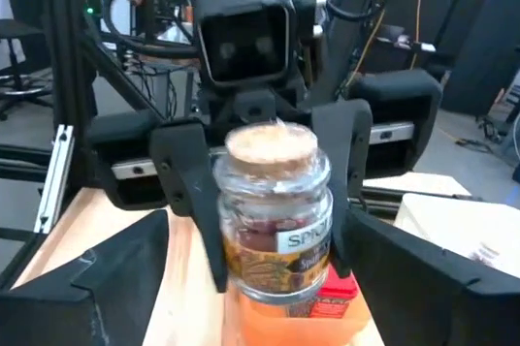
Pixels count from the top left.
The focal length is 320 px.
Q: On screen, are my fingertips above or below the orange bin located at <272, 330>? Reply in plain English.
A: The fingertips appear above the orange bin located at <272, 330> in the camera image.
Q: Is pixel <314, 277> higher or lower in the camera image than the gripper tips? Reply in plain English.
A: Pixel <314, 277> is lower in the camera image.
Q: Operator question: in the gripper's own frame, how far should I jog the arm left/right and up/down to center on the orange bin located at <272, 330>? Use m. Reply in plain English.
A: The sideways and vertical offset from the gripper's axis to the orange bin located at <272, 330> is 0.025 m to the right and 0.187 m down.
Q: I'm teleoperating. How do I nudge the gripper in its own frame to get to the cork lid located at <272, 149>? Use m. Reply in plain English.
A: 0.002 m to the right, 0.027 m up and 0.002 m forward, relative to the hand.
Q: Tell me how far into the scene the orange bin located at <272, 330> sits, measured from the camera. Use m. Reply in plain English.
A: About 0.295 m from the camera.
